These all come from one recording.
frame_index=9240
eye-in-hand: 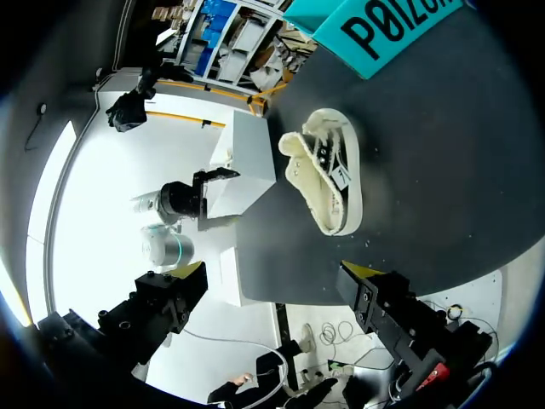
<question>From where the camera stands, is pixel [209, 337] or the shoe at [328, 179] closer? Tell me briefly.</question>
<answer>The closer one is the shoe at [328, 179].</answer>
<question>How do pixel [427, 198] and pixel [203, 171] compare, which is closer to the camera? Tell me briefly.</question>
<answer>pixel [427, 198]</answer>
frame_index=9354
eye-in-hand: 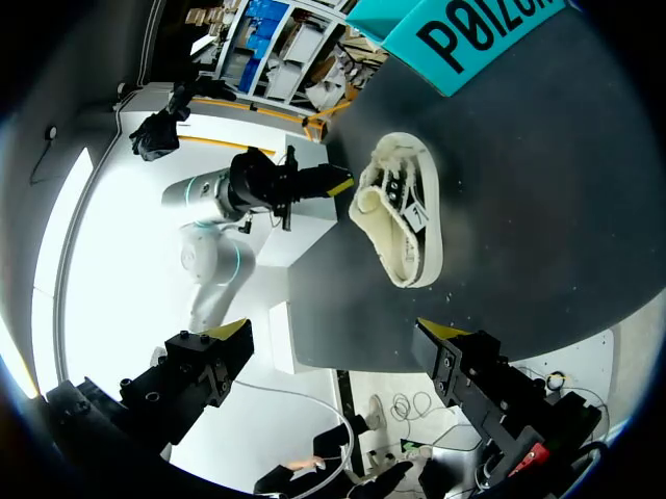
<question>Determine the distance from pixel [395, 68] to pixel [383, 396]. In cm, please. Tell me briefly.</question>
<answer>Approximately 173 cm.</answer>
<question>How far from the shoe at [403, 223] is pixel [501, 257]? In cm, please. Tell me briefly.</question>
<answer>My estimate is 14 cm.</answer>
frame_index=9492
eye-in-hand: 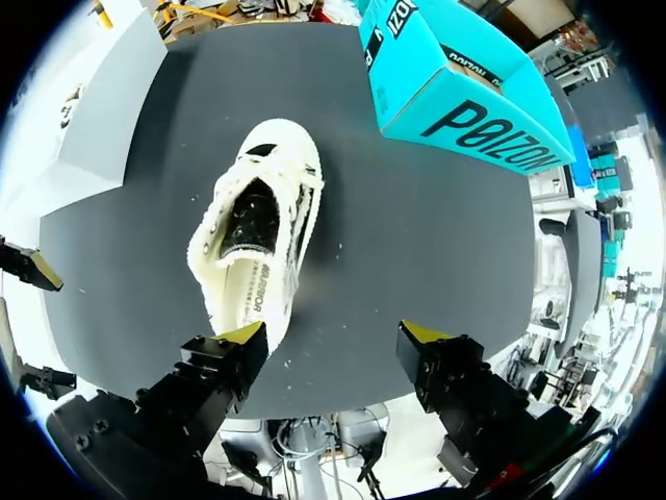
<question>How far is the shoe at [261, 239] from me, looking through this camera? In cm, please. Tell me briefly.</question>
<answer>Looks like 16 cm.</answer>
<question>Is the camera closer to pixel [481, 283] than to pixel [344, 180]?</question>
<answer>No</answer>
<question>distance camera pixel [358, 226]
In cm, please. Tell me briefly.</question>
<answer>Roughly 27 cm.</answer>
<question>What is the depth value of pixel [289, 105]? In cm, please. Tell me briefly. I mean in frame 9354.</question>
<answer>206 cm, roughly.</answer>
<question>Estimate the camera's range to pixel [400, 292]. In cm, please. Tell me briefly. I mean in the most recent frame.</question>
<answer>Looks like 28 cm.</answer>
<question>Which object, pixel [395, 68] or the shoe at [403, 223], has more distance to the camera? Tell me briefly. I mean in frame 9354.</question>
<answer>pixel [395, 68]</answer>
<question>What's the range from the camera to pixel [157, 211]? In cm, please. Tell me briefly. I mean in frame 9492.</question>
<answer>21 cm, roughly.</answer>
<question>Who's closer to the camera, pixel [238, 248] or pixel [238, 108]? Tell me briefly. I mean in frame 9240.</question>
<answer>I'd say pixel [238, 248].</answer>
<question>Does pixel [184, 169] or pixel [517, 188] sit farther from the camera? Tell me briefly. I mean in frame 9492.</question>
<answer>Pixel [517, 188] is further.</answer>
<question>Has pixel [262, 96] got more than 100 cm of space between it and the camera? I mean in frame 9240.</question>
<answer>Yes</answer>
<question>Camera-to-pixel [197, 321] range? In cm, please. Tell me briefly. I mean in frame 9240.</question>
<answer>The camera is 123 cm from pixel [197, 321].</answer>
